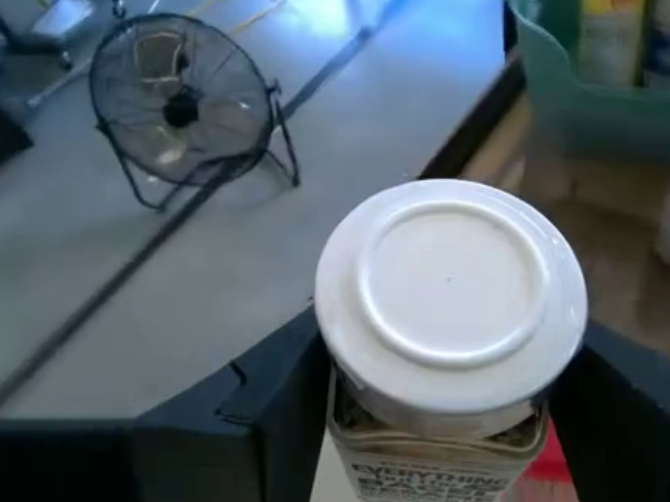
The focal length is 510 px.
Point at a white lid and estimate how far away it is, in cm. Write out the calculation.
Pixel: (448, 286)
Opposite edges: (316, 296), (585, 296)
Span in the image = 585 − 316 = 269 px
True span ≈ 4.3 cm
Depth = focal length × true span / span in the image = 510 × 4.3 / 269 = 8.2 cm
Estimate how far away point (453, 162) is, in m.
0.422
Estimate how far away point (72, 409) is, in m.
1.359
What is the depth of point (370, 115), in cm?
190.1
